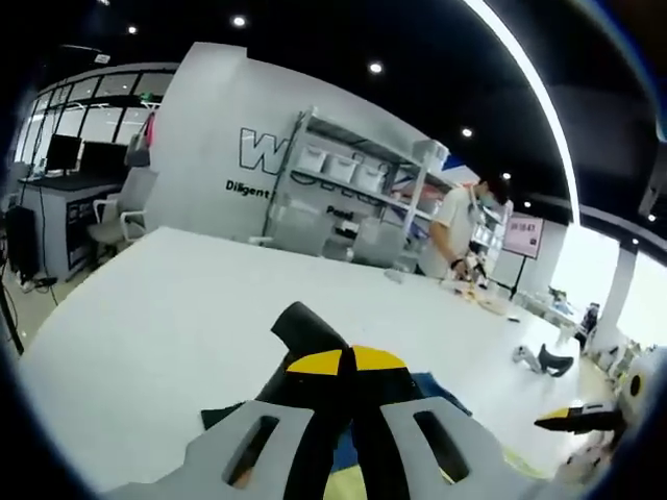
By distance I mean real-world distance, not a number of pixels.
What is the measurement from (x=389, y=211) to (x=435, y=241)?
6.114ft

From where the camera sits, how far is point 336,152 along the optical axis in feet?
8.645

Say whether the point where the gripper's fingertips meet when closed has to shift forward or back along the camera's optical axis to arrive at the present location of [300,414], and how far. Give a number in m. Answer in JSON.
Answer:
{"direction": "back", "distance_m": 0.073}

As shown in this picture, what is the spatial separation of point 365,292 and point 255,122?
7.676ft

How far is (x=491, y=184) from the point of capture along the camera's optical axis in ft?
3.963

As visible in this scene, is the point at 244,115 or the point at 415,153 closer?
the point at 244,115

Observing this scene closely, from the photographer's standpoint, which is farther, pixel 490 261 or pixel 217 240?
pixel 490 261

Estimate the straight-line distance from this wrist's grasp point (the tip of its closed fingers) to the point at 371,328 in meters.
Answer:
0.447

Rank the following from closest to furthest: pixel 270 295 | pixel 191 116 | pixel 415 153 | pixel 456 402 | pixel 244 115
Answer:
pixel 456 402 → pixel 270 295 → pixel 191 116 → pixel 244 115 → pixel 415 153

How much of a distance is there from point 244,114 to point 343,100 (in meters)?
1.291

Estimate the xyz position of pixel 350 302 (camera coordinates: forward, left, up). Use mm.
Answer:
(662, -34, -162)

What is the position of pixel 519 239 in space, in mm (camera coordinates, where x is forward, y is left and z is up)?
(1577, -1697, 98)

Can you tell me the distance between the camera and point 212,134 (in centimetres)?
190.8

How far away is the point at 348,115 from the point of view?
2541mm

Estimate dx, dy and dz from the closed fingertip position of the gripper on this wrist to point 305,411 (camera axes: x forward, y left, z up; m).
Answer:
(-0.072, 0.007, 0.002)

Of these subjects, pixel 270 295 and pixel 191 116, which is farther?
pixel 191 116

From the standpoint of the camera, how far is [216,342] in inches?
12.25

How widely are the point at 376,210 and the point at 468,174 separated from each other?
2.462 m

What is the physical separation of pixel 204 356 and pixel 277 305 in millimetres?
252

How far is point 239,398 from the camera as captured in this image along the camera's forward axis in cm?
22.4

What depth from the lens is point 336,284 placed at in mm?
777

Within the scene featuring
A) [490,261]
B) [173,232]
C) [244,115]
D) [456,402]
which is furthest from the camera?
[490,261]

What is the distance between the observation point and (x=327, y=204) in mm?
2777

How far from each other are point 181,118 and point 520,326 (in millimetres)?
3303

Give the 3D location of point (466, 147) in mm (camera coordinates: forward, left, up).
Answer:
(3539, -2522, 2027)

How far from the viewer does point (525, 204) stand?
412.5cm

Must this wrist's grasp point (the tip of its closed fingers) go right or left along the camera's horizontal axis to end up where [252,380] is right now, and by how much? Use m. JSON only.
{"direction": "left", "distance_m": 0.125}
